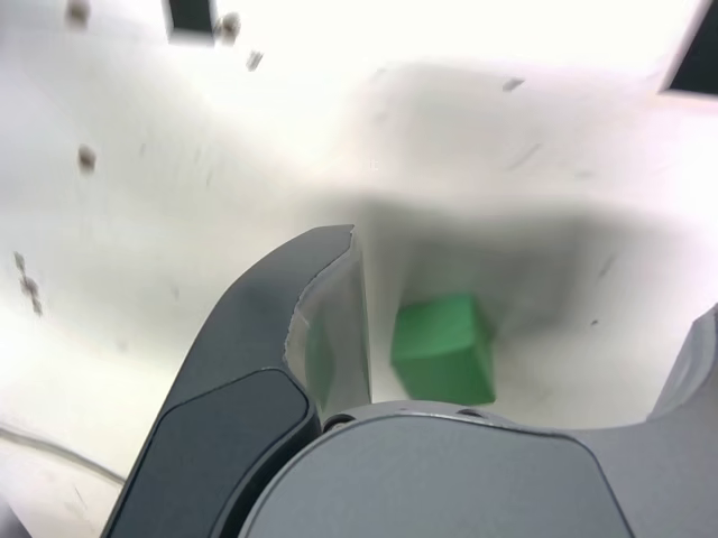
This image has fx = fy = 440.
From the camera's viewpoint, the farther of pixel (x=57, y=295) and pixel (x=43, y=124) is pixel (x=57, y=295).
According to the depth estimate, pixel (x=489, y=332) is 233 mm from the camera.
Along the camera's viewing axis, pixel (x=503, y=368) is 245 mm out.
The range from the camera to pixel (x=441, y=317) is 215 mm.
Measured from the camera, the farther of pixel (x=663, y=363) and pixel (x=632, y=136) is pixel (x=663, y=363).
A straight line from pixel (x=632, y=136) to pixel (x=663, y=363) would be 127 mm long.
